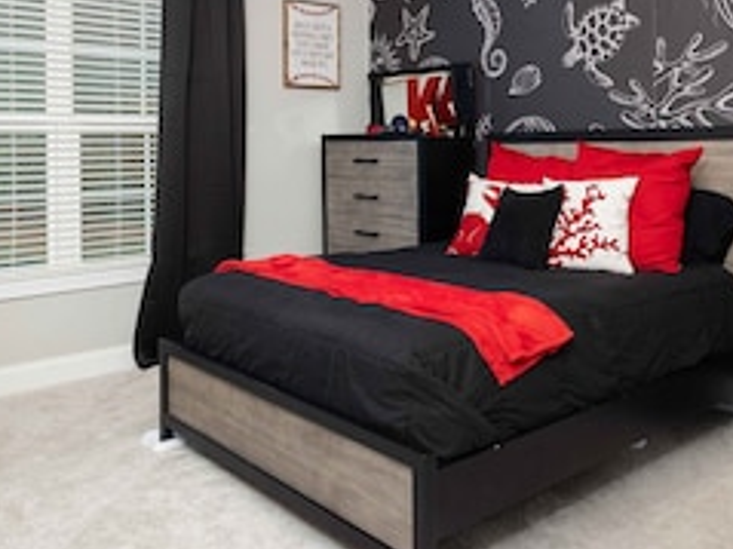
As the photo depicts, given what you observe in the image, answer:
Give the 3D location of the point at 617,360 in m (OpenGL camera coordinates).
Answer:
(0.78, -0.24, -2.59)

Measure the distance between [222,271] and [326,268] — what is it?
0.38 metres

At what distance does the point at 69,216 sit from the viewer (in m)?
3.74

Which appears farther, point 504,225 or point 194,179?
point 194,179

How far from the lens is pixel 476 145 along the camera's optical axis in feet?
13.9

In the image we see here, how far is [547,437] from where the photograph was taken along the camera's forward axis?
7.67 feet

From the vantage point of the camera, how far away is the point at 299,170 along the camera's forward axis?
14.9ft

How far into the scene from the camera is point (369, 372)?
6.98 ft

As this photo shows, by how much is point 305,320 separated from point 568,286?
36.4 inches

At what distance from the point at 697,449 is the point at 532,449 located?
103cm

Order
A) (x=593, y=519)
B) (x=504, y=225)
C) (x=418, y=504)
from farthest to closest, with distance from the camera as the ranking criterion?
(x=504, y=225) → (x=593, y=519) → (x=418, y=504)

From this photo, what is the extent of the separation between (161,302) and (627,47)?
2524mm

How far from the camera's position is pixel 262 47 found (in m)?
4.25

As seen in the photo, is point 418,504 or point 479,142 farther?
point 479,142

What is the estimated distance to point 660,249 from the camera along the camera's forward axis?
3098 millimetres

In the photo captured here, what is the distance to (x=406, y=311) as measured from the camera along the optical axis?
2.35 meters

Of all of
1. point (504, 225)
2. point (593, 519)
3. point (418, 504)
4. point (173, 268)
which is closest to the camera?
point (418, 504)

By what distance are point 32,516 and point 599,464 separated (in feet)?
5.74

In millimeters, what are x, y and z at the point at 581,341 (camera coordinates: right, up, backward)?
(633, -176, -2454)

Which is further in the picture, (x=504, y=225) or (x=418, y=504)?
(x=504, y=225)

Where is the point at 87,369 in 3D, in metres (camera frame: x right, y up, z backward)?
(-1.30, -0.41, -3.85)

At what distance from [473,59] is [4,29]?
2357 mm

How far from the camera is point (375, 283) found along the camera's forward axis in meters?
2.69
